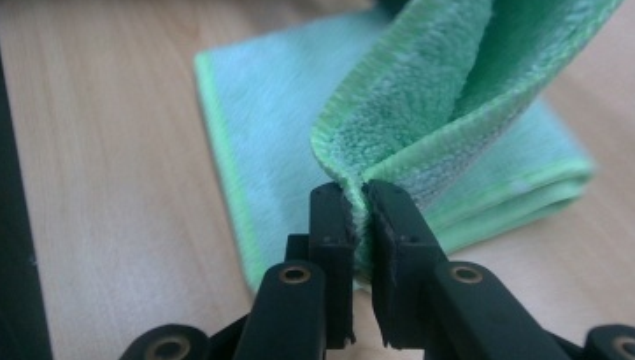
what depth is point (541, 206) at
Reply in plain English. The distance from the camera to point (541, 206) is 13.8 cm.
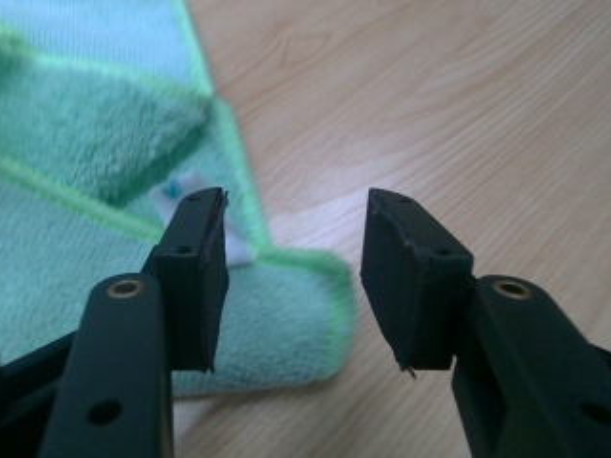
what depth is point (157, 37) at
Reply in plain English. The distance from the camera to point (157, 37) is 18.0 cm.
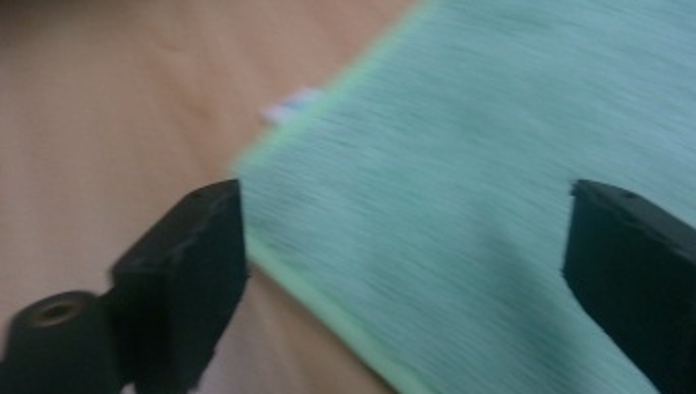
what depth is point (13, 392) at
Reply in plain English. The distance from the camera to point (13, 392) is 4.9 cm.
